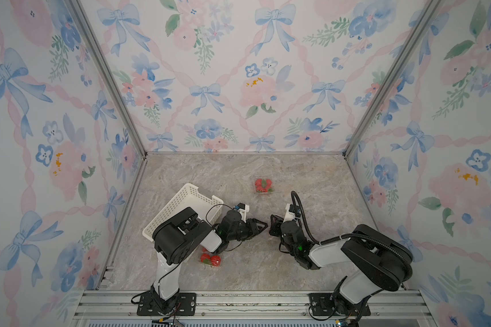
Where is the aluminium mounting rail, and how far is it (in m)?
(223, 314), 0.748 m
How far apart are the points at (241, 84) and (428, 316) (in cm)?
113.0
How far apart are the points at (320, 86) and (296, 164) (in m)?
0.409
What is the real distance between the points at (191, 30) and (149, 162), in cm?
70.1
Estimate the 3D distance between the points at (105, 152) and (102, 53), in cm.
39.4
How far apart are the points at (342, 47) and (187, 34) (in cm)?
60.9
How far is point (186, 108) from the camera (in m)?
1.048
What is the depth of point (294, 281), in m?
0.812
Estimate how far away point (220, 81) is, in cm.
94.9
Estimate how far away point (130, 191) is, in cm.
112.5
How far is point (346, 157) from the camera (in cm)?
125.4
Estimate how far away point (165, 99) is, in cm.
101.5
